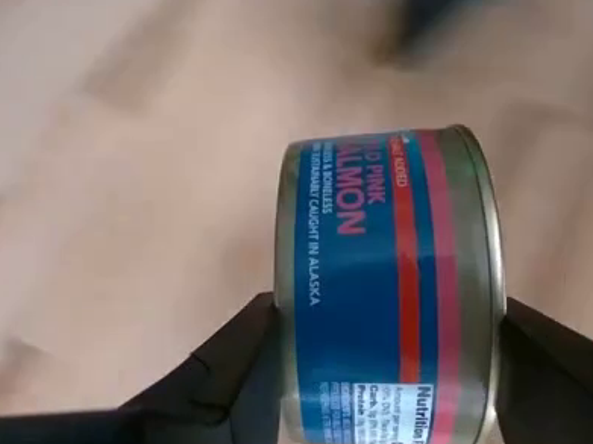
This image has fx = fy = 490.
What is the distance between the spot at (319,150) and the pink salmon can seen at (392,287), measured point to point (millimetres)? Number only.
35
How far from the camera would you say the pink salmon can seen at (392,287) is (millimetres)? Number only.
86
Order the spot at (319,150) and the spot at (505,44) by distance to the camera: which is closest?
spot at (319,150)
